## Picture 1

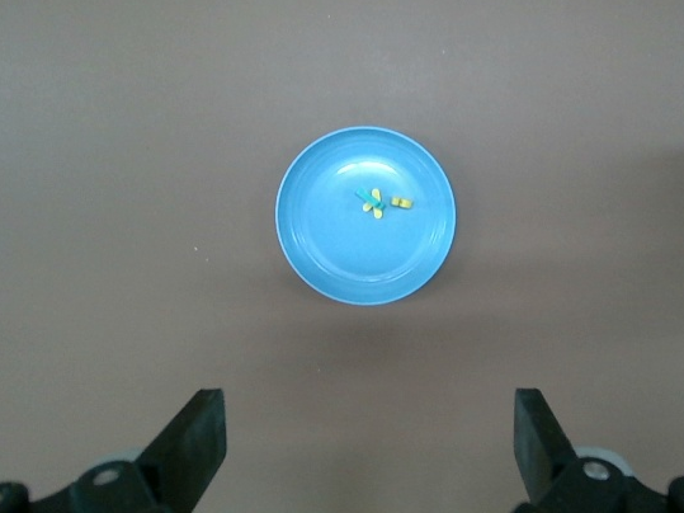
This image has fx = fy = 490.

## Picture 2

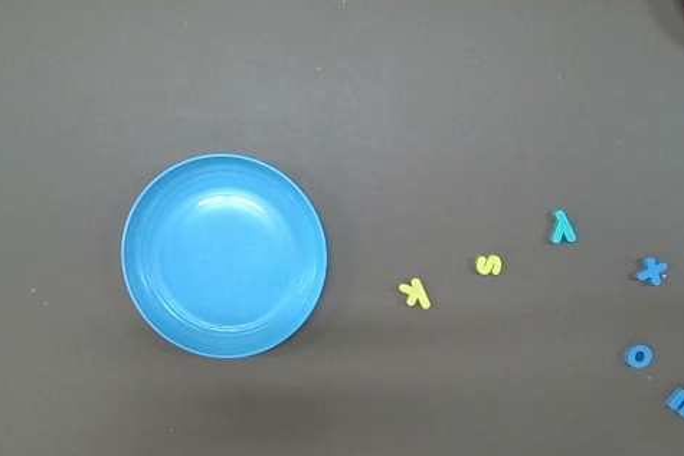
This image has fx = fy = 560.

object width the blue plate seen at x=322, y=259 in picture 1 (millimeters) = 198
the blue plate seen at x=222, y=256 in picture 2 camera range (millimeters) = 553
